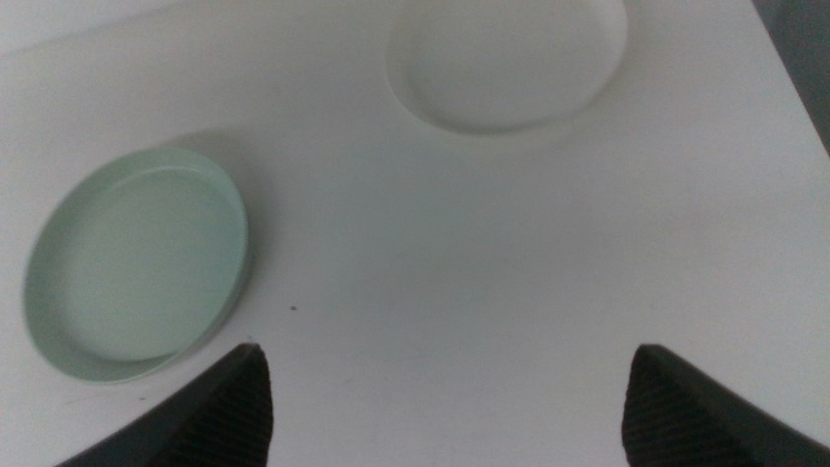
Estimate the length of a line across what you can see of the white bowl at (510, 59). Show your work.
Real size ≈ 17.6 cm
Edges: (387, 68), (617, 68)
Apparent size = 617 − 387 = 230 px
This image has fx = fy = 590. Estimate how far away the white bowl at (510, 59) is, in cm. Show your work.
Distance = focal length × real size ÷ apparent size = 590 × 17.6 ÷ 230 = 45.1 cm
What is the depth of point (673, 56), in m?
0.43
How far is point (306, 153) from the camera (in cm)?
47.9
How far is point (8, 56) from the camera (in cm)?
60.2
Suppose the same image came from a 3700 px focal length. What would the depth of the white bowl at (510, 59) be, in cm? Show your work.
Distance = focal length × real size ÷ apparent size = 3700 × 17.6 ÷ 230 = 283.1 cm
